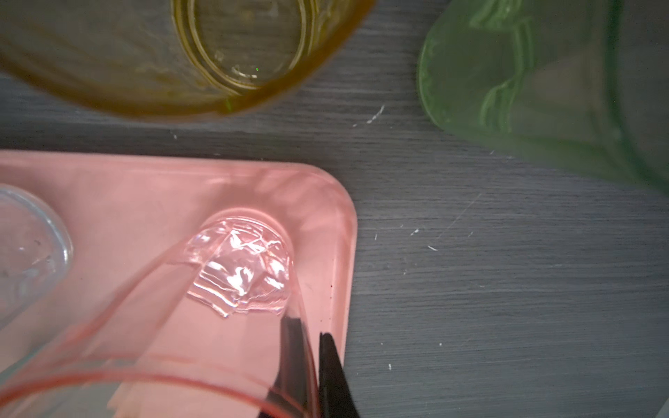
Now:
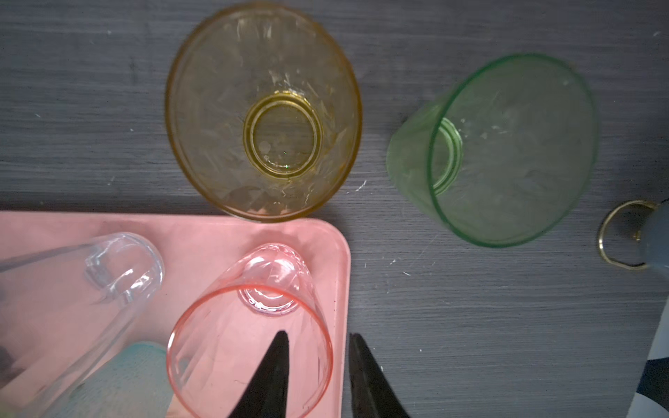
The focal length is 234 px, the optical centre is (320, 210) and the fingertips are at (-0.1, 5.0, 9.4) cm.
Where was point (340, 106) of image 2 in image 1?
out of view
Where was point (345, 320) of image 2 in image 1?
[346, 310]
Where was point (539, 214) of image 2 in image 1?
out of view
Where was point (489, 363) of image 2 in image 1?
[522, 356]
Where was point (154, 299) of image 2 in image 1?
[63, 286]
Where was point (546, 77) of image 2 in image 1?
out of view
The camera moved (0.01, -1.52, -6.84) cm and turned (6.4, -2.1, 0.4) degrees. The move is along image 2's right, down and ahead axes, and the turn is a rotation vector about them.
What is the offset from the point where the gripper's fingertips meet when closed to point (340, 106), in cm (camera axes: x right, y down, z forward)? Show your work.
Match in image 1: out of view, so can't triangulate
Depth ≈ 10.9 cm
Right of the camera ≈ 0.9 cm
Down from the camera ≈ -4.6 cm
From the fingertips = (right, down, depth) - fingertips = (0.9, -4.6, 10.9) - (-0.1, 5.0, 9.4) = (1.0, -9.6, 1.5) cm
Between the fingers? no
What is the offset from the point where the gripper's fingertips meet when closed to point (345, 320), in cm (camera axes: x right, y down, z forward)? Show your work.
Match in image 1: (346, 310)
Lens distortion: small, but non-square pixels can throw off triangulation
Depth ≈ 20.9 cm
Right of the camera ≈ 2.3 cm
Down from the camera ≈ 9.2 cm
From the fingertips = (right, down, depth) - fingertips = (2.3, 9.2, 20.9) - (-0.1, 5.0, 9.4) = (2.4, 4.2, 11.5) cm
Between the fingers? no
